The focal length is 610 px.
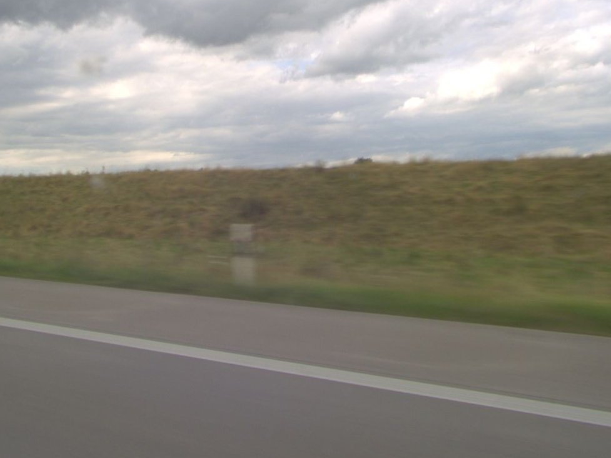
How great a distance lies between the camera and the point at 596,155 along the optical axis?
30.0 m

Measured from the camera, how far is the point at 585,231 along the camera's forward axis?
24.9 meters

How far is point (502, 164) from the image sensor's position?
3140cm

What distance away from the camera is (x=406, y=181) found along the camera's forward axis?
104ft

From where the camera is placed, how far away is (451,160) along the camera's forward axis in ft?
107

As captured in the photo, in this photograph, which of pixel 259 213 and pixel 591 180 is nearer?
pixel 591 180

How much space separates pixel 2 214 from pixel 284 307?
3672 cm

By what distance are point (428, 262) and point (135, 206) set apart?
19886 millimetres

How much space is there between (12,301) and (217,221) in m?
23.5

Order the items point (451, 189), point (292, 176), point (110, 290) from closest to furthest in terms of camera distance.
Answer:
point (110, 290)
point (451, 189)
point (292, 176)

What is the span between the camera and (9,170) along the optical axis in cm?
4775

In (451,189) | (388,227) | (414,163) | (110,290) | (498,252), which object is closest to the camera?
(110,290)

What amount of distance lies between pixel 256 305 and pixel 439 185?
23.7 metres

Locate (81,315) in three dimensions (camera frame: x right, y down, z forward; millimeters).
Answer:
(-2861, 1064, 7662)

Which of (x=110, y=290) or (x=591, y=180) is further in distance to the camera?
(x=591, y=180)

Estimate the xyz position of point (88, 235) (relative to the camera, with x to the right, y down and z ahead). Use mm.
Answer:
(-12150, 376, 33331)

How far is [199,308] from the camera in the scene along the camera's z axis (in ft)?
27.0

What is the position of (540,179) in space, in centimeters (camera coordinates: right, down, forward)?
(1062, -225, 2931)

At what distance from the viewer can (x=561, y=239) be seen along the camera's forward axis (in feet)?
81.4

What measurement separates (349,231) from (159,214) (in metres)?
11.7

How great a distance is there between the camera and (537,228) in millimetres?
25709

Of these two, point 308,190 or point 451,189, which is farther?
point 308,190

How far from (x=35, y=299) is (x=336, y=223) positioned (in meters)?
21.6
